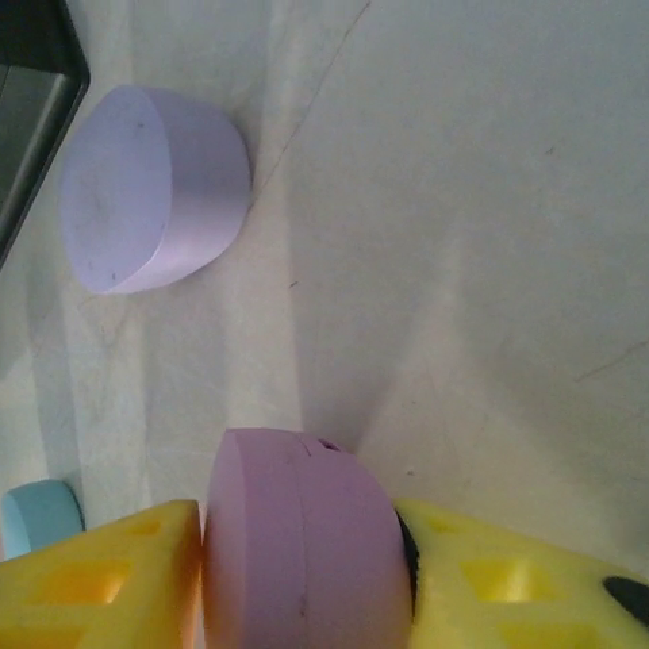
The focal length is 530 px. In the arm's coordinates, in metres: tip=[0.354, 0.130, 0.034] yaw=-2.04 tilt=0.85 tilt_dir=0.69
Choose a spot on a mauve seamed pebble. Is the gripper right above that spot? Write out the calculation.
Mauve seamed pebble: pixel (304, 521)
Spot straight below the gripper: (292, 526)
Gap right in the image ≈ 0.014 m
Gap up in the image ≈ 0.010 m
Image right, in the arm's axes = (cos(yaw), sin(yaw)) = (cos(-2.04), sin(-2.04)) = (-0.452, -0.892)
Image up, in the arm's axes = (-sin(yaw), cos(yaw)) = (0.892, -0.452)
Move = gap right · image right + gap up · image up = 0.014 · (-0.452, -0.892) + 0.010 · (0.892, -0.452) = (0.003, -0.017) m
Goal = tip + move = (0.354, 0.130) + (0.003, -0.017) = (0.357, 0.113) m
Distance to move = √(0.003² + (-0.017)²) = 0.017 m
Lined up (within 0.02 m)? 0.017 < 0.02, so yes
